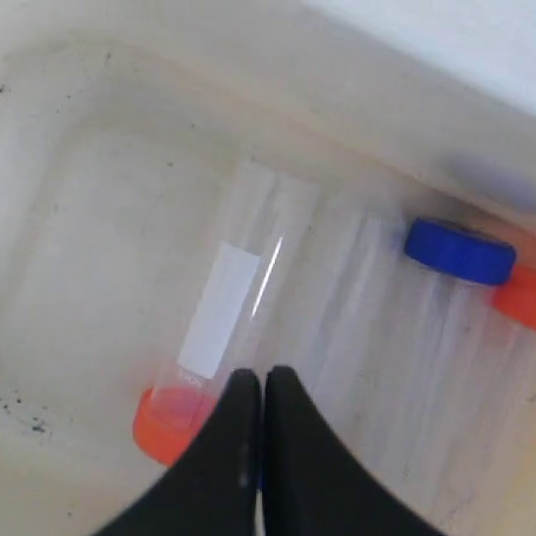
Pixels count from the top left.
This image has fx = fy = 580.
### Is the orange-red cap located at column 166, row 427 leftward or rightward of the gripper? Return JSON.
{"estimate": "left"}

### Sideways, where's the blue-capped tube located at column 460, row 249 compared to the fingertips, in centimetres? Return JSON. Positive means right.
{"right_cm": 6.3}

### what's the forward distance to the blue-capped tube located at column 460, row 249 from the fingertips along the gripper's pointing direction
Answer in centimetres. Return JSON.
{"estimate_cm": 7.2}

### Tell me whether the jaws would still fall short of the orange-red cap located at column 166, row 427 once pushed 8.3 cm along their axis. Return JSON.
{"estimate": false}

